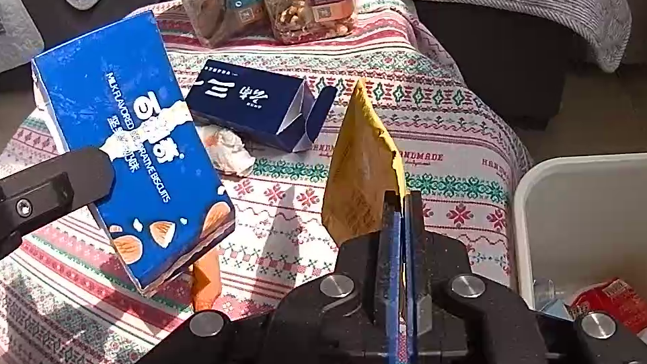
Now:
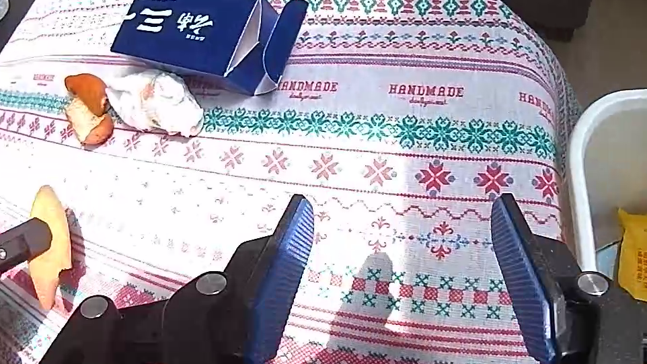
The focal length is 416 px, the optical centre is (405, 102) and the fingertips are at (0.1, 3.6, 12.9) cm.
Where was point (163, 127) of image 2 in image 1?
[221, 168]
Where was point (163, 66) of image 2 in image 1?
[226, 123]
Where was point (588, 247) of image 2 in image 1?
[525, 272]
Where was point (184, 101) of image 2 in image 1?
[240, 151]
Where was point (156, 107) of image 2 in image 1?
[218, 153]
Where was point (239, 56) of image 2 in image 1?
[286, 123]
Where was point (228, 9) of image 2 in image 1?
[279, 88]
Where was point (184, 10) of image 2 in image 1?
[245, 84]
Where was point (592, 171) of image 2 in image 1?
[542, 222]
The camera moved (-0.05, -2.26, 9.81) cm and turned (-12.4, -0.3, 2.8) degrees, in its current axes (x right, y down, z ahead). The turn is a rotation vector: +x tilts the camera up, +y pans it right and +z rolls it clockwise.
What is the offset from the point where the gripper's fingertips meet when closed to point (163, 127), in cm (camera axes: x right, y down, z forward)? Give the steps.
Same point in image 1: (221, 168)
Lens distortion: too large to triangulate
Estimated depth ≈ 21.8 cm
Right of the camera ≈ -14.5 cm
Down from the camera ≈ 1.5 cm
From the fingertips = (right, down, depth) − fingertips = (-14.5, 1.5, 21.8) − (0.1, 3.6, 12.9) = (-14.6, -2.1, 8.9) cm
Between the fingers? no
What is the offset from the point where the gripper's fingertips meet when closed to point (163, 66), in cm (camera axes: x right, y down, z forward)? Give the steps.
Same point in image 1: (226, 123)
Lens distortion: too large to triangulate
Estimated depth ≈ 21.9 cm
Right of the camera ≈ -14.5 cm
Down from the camera ≈ -2.2 cm
From the fingertips = (right, down, depth) − fingertips = (-14.5, -2.2, 21.9) − (0.1, 3.6, 12.9) = (-14.6, -5.8, 9.0) cm
Between the fingers? no
